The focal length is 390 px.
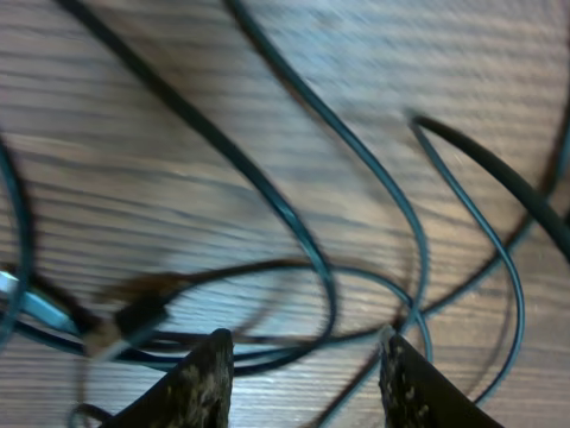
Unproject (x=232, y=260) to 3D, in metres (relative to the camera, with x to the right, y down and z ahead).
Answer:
(-0.021, 0.019, 0.159)

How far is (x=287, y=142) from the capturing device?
0.14 metres

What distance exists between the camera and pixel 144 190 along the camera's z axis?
14.4cm

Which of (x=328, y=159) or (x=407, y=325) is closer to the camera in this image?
(x=328, y=159)

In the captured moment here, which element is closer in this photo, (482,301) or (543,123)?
(543,123)

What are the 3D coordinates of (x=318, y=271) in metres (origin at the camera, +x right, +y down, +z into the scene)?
(0.015, 0.025, 0.166)

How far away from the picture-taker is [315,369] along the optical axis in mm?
184

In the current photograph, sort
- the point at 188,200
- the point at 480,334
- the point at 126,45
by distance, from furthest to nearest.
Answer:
the point at 480,334 → the point at 188,200 → the point at 126,45

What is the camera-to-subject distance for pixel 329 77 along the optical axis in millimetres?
139

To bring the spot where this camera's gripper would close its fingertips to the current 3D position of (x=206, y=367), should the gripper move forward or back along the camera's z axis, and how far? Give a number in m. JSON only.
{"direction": "back", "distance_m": 0.022}

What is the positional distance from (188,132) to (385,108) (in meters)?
0.07

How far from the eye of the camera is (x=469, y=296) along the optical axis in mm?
183

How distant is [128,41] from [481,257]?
0.17m

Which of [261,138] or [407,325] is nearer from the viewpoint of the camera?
[261,138]

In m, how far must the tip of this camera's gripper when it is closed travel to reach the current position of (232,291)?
0.07

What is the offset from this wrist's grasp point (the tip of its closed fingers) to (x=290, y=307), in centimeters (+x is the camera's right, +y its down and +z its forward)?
(-0.3, 0.7, 7.5)

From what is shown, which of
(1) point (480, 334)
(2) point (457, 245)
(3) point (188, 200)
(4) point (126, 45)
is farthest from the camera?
(1) point (480, 334)

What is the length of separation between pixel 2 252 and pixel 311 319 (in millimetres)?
122

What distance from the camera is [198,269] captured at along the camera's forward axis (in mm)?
158

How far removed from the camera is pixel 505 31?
0.14 metres

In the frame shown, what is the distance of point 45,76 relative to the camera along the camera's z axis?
0.419 ft

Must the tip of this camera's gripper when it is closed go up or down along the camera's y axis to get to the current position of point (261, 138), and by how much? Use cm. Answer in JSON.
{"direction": "up", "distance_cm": 6.2}

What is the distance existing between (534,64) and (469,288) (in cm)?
10.2

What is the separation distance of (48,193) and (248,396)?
0.402 feet

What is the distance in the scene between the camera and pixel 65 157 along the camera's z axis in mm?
137

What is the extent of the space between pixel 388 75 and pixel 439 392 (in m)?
0.11

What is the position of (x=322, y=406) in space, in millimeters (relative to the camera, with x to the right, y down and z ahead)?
(19, 97, 193)
